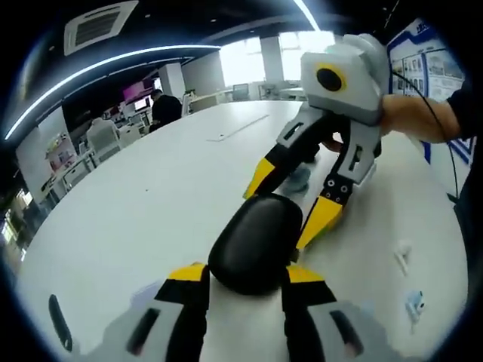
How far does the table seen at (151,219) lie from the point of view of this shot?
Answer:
193 mm
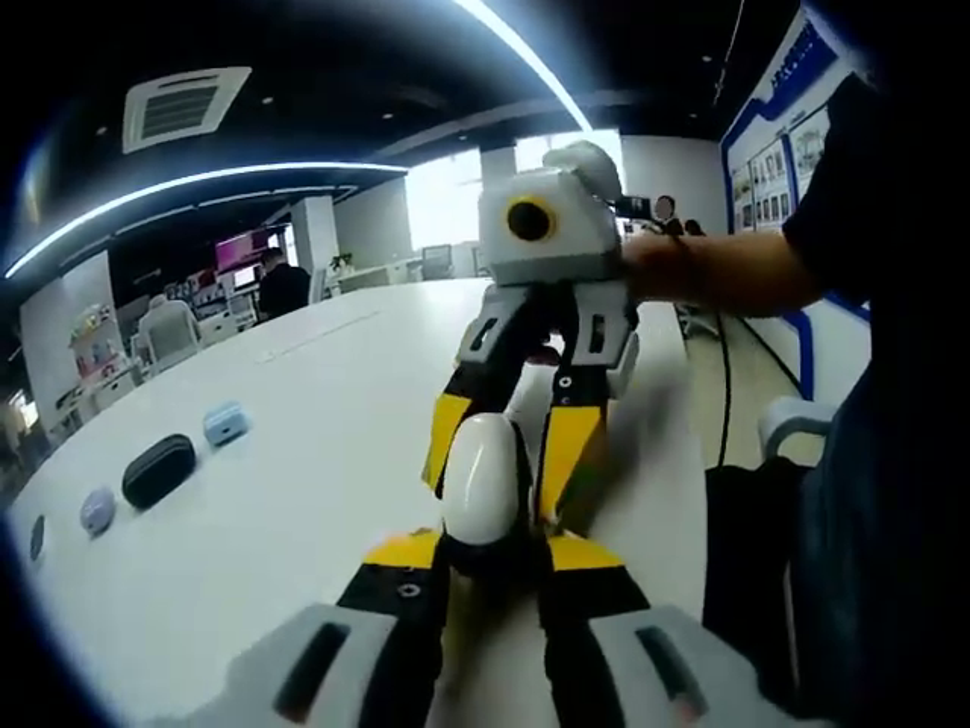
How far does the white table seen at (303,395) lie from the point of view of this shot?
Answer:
290 mm
